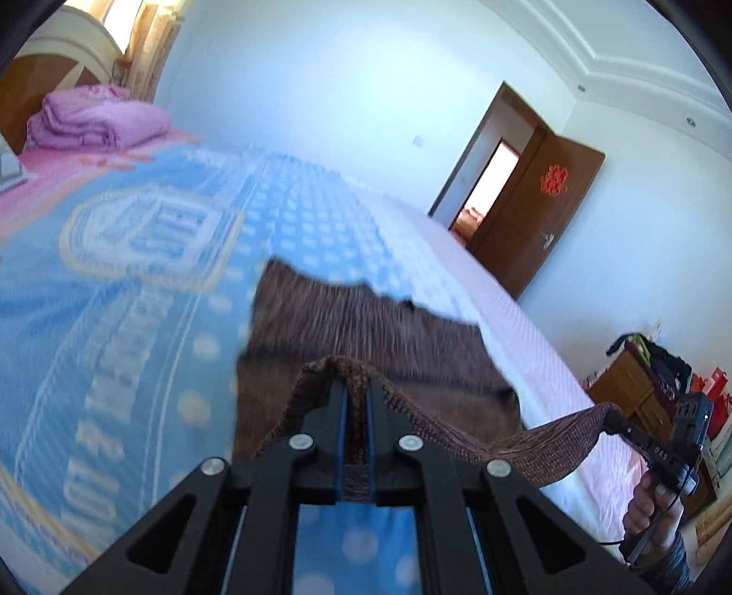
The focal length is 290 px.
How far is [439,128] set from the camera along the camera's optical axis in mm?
2102

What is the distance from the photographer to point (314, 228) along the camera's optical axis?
24.60 inches

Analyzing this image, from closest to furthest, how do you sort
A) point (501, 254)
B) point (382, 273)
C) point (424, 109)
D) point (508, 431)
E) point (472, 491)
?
1. point (472, 491)
2. point (508, 431)
3. point (382, 273)
4. point (424, 109)
5. point (501, 254)

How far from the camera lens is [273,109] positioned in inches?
68.21

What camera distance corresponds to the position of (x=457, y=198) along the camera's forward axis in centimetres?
418.2

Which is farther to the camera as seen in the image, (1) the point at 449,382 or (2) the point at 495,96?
(2) the point at 495,96

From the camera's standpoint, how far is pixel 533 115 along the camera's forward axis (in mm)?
2121

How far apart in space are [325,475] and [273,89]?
235.1 cm

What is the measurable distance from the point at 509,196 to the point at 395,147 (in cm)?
137.5

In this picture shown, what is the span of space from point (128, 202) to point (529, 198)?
3.002 m

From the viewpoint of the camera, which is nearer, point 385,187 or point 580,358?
point 580,358

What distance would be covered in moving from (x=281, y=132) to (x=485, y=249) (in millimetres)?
2268

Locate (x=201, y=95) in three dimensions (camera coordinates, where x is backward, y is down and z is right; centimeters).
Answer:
(-148.4, -155.1, -120.4)

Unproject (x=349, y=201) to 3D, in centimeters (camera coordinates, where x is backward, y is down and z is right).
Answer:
(-97.1, -33.9, -5.7)

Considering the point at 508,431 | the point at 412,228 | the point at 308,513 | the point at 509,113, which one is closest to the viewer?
the point at 308,513

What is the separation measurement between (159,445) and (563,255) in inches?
108.05

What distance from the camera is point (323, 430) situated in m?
0.082

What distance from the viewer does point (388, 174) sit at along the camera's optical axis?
2270mm

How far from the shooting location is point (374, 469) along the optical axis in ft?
0.225

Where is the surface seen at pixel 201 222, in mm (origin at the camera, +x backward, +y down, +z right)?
(-425, -134, -282)

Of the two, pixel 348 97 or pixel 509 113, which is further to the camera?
pixel 509 113

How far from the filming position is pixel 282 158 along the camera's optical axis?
1.179 meters

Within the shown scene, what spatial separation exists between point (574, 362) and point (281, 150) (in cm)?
283.9
